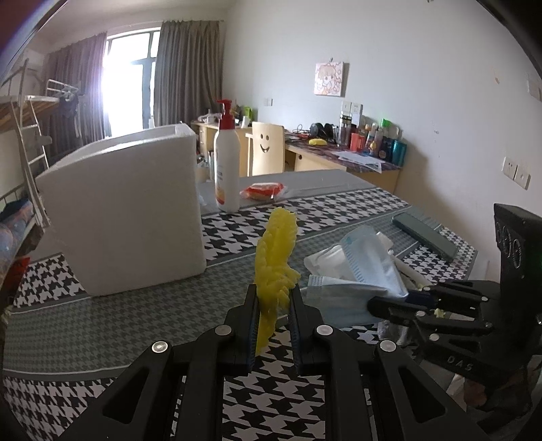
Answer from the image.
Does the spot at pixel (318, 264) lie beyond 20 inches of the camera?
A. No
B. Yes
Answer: A
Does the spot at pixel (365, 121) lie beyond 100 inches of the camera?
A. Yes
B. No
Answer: B
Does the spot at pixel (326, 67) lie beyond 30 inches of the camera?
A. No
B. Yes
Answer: B
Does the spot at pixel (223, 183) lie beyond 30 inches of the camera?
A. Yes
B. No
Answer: B
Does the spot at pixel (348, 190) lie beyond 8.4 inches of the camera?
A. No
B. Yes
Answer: B
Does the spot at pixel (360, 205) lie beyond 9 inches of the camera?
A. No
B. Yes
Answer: B
